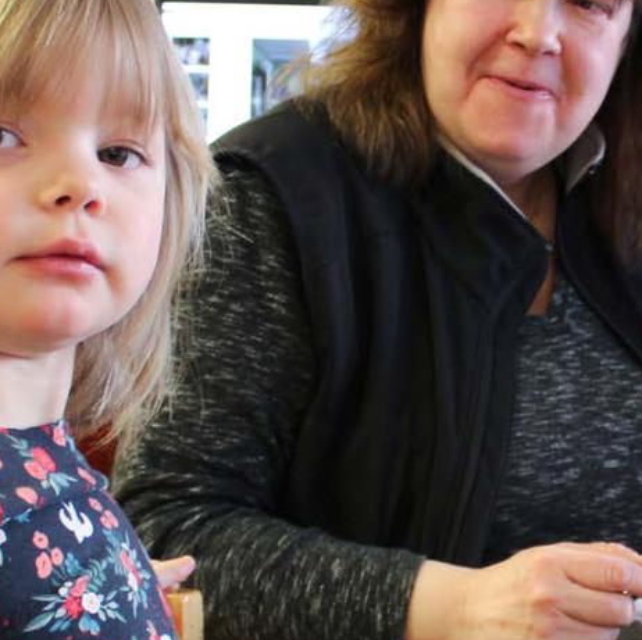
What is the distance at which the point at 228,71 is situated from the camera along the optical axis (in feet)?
10.2

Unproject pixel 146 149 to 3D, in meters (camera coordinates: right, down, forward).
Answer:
(-0.09, -0.09, 0.88)

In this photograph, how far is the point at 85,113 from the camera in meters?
0.84

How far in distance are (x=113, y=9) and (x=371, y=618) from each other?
0.52m

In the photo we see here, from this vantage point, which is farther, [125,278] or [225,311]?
[225,311]

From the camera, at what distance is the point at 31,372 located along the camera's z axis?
0.89 metres

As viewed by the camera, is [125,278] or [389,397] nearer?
[125,278]

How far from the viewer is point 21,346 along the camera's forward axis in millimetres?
850

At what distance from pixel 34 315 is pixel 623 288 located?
0.84 m

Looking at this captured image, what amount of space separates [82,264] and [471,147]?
73cm

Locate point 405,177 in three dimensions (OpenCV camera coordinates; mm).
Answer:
(74, -125, 1483)

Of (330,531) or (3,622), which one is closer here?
(3,622)

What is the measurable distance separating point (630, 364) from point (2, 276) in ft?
2.74

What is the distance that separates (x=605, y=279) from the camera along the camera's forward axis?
1.55 meters

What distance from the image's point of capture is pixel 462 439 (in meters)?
1.40

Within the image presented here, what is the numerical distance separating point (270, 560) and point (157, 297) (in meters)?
0.28

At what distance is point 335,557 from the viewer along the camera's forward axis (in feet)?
4.04

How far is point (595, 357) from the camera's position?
1503 mm

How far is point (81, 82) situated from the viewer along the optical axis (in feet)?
2.75

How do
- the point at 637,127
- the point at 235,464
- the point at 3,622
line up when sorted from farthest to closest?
1. the point at 637,127
2. the point at 235,464
3. the point at 3,622

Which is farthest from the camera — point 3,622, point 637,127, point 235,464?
point 637,127

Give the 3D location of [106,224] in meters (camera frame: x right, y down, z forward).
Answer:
(-0.11, -0.05, 0.84)

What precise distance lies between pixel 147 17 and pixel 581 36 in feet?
2.19
